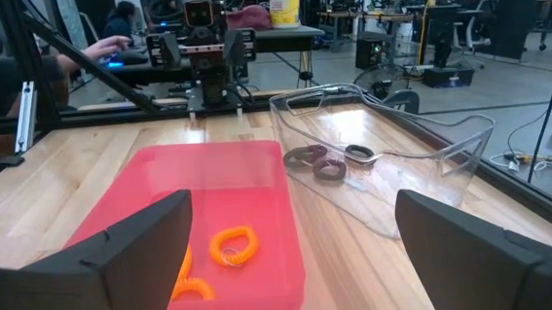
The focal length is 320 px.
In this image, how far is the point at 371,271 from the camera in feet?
1.029

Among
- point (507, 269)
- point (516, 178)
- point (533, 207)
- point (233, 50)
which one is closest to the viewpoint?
point (507, 269)

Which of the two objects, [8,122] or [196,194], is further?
[8,122]

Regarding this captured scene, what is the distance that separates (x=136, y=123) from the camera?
694 millimetres

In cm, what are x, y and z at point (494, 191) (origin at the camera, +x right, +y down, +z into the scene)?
(29.2, 5.0, 42.7)

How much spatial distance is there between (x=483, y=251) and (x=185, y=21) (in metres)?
0.571

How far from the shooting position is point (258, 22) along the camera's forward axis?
3.550 ft

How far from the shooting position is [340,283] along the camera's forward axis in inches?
11.84

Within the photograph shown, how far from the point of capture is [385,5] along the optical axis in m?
4.500

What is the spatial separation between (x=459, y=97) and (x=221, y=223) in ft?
12.866

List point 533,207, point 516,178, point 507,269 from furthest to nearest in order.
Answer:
point 516,178, point 533,207, point 507,269

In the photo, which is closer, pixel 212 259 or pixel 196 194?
pixel 212 259

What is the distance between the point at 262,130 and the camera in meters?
0.641

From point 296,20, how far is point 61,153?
0.880 m

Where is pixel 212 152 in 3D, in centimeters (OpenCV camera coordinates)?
(-8.7, -0.4, 42.8)

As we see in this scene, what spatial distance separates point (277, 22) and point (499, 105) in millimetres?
3222

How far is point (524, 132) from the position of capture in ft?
8.895

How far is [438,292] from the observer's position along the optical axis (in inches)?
3.41

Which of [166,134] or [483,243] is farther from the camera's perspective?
[166,134]

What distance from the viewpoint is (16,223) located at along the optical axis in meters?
0.380

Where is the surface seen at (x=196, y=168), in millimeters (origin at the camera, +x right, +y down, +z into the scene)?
(-112, 19, 437)

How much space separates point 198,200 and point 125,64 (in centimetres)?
78.9
